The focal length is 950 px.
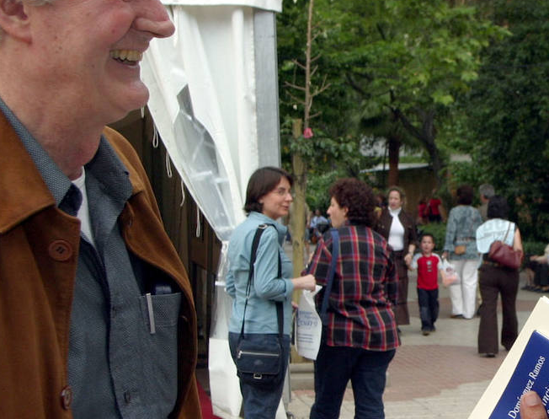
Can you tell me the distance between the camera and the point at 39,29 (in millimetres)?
1566

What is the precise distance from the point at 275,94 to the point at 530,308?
8869mm

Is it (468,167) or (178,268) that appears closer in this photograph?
(178,268)

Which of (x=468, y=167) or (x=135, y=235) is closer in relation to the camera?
(x=135, y=235)

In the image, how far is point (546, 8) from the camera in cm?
1745

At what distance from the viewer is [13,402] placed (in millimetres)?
1385

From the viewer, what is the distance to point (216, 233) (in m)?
6.85

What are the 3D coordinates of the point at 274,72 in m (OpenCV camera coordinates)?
(0.00, -0.98, 6.92)

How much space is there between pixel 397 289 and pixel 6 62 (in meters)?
10.6

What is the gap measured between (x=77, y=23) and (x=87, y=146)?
0.21 meters

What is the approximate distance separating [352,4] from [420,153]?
2385 cm

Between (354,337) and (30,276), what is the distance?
4.25m

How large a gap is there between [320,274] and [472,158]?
16742mm

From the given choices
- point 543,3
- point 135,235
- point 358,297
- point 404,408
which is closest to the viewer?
point 135,235

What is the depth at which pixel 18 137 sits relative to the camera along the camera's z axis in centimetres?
155

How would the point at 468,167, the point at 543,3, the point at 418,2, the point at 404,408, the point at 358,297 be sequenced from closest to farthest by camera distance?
the point at 358,297
the point at 404,408
the point at 418,2
the point at 543,3
the point at 468,167

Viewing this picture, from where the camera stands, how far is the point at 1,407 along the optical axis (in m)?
1.37

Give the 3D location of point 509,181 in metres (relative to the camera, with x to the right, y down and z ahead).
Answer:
(4.78, -0.58, 19.08)

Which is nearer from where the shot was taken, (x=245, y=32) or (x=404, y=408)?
(x=245, y=32)

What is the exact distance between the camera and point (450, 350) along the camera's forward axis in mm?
10995

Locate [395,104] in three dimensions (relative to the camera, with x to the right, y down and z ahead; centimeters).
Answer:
(251, -217, 1971)

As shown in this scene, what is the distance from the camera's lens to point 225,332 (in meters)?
7.20

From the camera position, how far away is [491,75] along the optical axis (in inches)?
727
